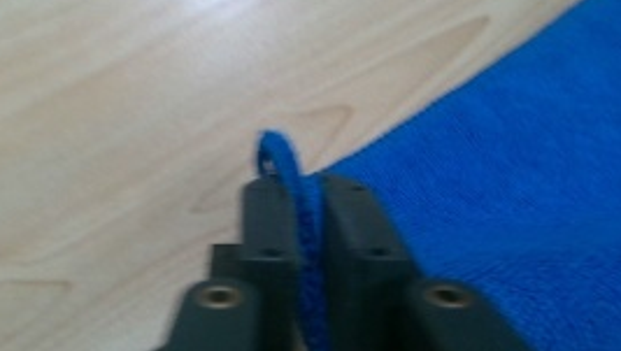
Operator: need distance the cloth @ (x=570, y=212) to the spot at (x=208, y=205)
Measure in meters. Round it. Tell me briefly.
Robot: I get 0.10 m.
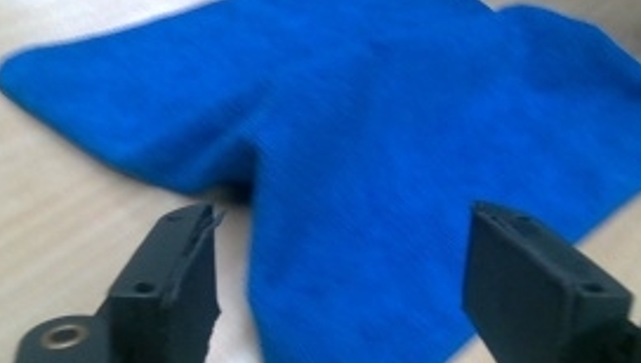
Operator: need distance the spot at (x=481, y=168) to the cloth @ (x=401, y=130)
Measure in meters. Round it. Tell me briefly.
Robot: I get 0.04 m.
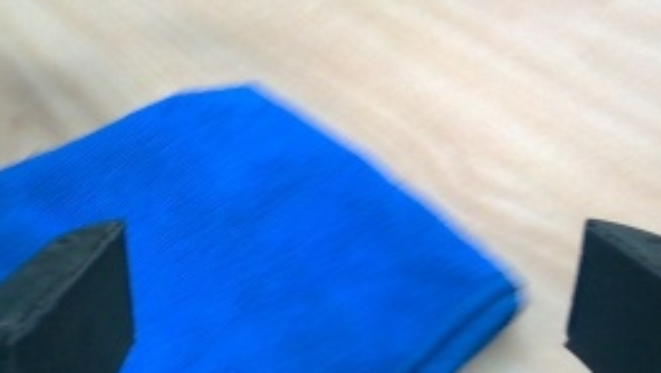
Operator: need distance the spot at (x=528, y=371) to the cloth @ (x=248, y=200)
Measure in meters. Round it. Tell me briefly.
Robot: I get 0.11 m.
